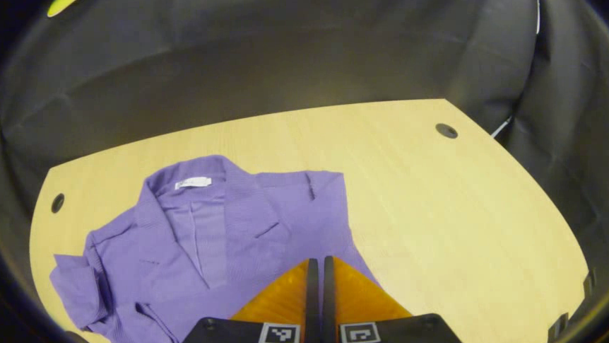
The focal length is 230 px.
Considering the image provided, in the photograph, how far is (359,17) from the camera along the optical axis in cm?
31.0

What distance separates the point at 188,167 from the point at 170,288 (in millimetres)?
214

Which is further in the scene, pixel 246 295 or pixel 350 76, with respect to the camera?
pixel 350 76

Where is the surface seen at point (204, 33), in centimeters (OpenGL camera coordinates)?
(-17.2, 25.6, -28.2)

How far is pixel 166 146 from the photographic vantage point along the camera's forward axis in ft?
1.324

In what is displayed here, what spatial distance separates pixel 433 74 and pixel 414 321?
1.924ft

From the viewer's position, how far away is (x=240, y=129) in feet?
1.379

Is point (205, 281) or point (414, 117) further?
point (414, 117)

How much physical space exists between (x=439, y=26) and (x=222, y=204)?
579 millimetres

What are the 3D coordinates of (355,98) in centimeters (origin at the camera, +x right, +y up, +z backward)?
(11.5, 18.8, -48.0)

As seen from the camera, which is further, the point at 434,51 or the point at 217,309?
the point at 434,51

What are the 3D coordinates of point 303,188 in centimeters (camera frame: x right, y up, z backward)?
(-0.2, -2.6, -30.9)

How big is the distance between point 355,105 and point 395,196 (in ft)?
0.900

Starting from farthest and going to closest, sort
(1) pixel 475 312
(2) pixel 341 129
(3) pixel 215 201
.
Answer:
(2) pixel 341 129 > (3) pixel 215 201 > (1) pixel 475 312

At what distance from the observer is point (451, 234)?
0.239 meters

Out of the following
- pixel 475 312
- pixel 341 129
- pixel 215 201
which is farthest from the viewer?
pixel 341 129

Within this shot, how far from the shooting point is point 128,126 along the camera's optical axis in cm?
39.9

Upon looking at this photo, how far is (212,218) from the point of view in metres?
0.284

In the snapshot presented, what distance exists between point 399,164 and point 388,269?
0.190 m

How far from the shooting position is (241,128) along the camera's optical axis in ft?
1.385

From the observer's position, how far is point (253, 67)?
367 mm

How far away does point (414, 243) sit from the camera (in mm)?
236

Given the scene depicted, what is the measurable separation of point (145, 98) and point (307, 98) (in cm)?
35.3
